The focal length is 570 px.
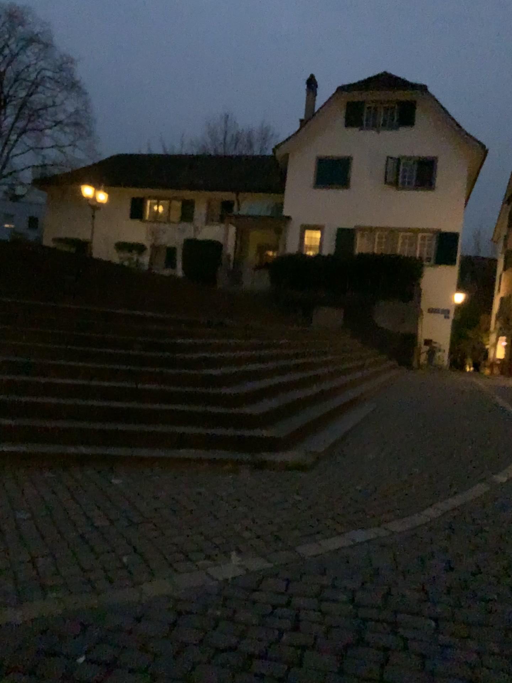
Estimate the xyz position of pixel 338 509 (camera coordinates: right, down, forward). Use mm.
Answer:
(607, 1272, 4129)

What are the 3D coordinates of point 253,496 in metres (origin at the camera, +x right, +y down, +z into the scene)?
(-0.01, 1.20, 4.22)

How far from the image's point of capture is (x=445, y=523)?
4086 millimetres

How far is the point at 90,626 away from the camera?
2.42 meters

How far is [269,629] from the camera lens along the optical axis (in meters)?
2.50

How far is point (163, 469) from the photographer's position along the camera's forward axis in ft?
15.2

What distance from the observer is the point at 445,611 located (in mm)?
2766

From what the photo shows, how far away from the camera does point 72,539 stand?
325cm

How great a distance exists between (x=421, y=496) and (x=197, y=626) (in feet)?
8.73

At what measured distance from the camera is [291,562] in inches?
126

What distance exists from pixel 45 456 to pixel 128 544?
5.42ft

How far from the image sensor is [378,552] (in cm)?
343

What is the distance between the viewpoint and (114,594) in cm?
270

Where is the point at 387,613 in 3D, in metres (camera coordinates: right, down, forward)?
(0.62, 1.32, 2.69)

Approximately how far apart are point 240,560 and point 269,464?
1830 mm
